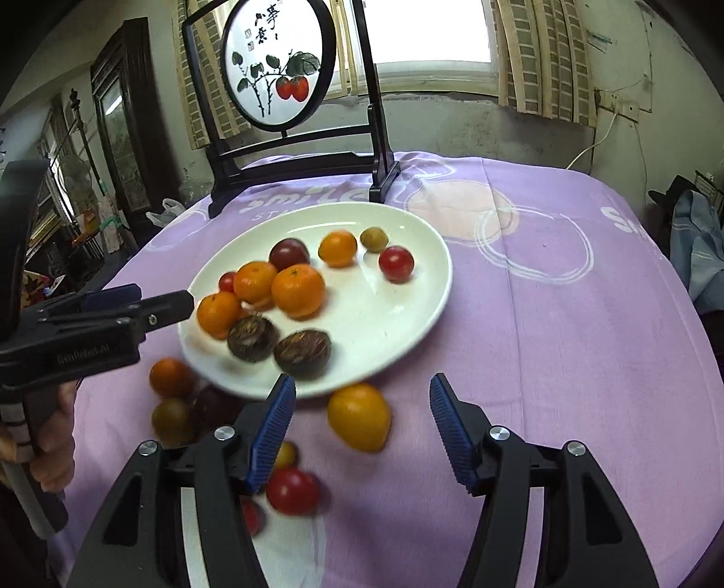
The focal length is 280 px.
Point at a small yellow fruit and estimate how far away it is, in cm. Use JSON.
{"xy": [358, 413], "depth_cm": 14.4}
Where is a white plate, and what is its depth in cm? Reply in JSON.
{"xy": [373, 319], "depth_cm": 22.4}
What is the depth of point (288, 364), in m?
0.177
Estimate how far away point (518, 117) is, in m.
0.690
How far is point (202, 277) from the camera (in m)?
0.268
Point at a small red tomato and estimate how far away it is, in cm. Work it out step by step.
Location: (396, 260)
Opposite edges: (387, 248), (407, 280)
Size in pixels = √((407 - 387)² + (280 - 248)²) = 38 px
Real size ≈ 3.3 cm
Depth = focal length × real size / size in pixels = 280 × 3.3 / 38 = 24.3 cm
